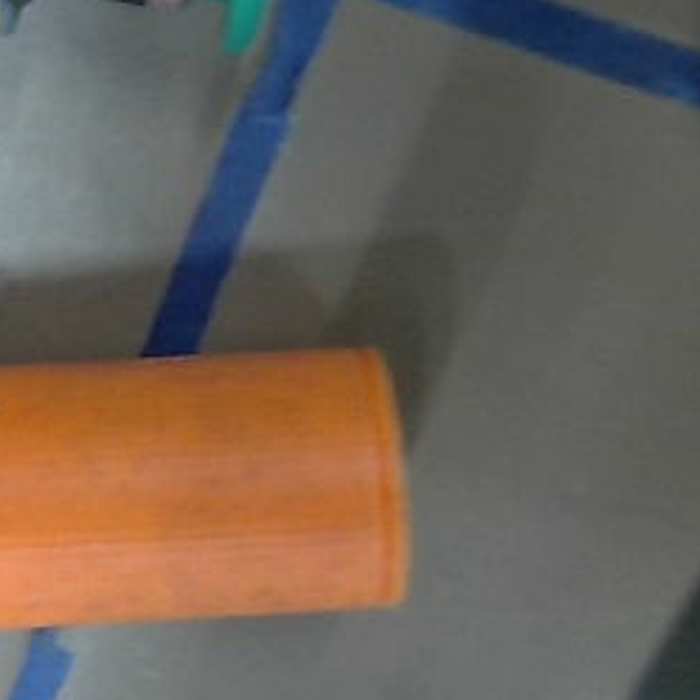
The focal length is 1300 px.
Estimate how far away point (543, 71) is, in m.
0.232
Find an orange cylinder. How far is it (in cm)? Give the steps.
Pixel: (195, 484)
Opposite edges: (154, 362), (168, 617)
Span in the image = sqrt((168 - 154)^2 + (617 - 362)^2) = 255 px
True span ≈ 4.4 cm
Distance = focal length * true span / span in the image = 1300 * 4.4 / 255 = 22.4 cm
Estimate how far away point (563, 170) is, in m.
0.239
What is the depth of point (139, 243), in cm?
24.4
